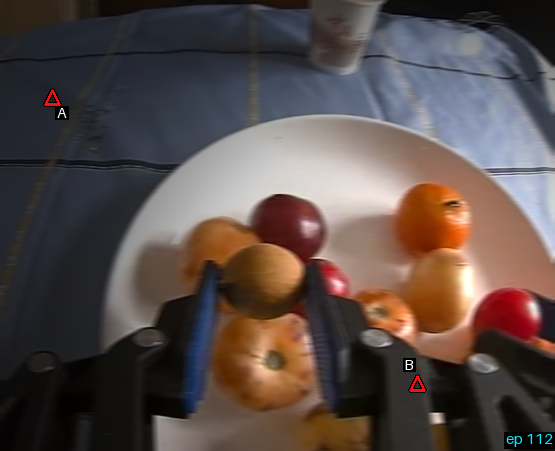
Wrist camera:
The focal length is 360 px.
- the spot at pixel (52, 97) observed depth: 26.9 centimetres.
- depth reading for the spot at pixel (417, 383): 6.6 centimetres.
